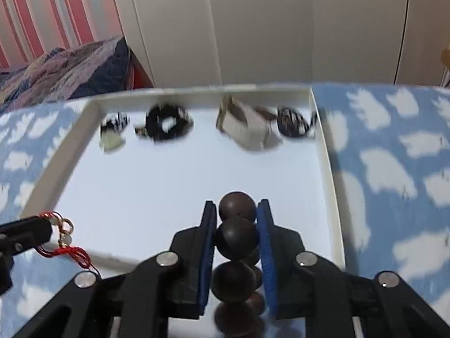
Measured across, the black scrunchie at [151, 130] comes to 2.5 inches.
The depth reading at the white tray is 10.9 inches.
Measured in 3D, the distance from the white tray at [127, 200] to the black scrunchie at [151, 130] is 4.0 inches.
